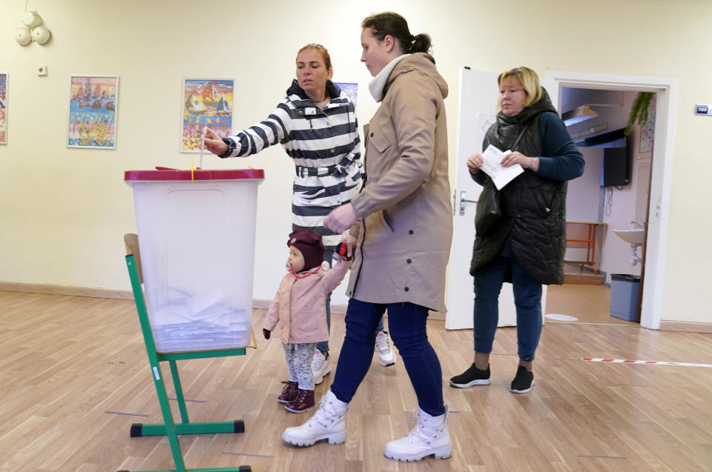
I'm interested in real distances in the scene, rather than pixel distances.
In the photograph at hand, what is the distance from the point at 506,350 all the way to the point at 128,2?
3.93 meters

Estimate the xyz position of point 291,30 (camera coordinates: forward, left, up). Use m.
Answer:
(4.61, 0.51, 1.63)

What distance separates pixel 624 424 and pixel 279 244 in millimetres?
2977

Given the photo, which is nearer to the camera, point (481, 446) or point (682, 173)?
point (481, 446)

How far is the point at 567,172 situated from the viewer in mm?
2510

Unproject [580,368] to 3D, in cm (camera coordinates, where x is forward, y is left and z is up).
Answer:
(326, -125, -74)

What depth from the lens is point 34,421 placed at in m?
2.10

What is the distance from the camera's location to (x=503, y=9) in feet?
15.1

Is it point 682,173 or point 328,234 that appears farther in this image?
point 682,173

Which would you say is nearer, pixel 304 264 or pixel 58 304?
pixel 304 264

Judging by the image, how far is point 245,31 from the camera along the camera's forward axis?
4.62 m

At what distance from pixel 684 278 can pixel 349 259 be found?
376 centimetres

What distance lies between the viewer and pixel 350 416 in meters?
2.32

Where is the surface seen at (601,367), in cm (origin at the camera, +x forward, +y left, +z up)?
(329, -139, -75)

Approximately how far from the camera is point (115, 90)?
4711 millimetres

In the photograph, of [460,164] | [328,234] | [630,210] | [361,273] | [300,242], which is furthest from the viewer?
[630,210]

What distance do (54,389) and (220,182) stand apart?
4.72ft

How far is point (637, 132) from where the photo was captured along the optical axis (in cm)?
719

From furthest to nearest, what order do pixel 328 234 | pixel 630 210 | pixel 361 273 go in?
pixel 630 210 → pixel 328 234 → pixel 361 273

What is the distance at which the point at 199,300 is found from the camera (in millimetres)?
1680

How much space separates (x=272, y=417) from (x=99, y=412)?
660 millimetres

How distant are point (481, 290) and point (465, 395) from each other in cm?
48

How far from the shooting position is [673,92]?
4.59 metres
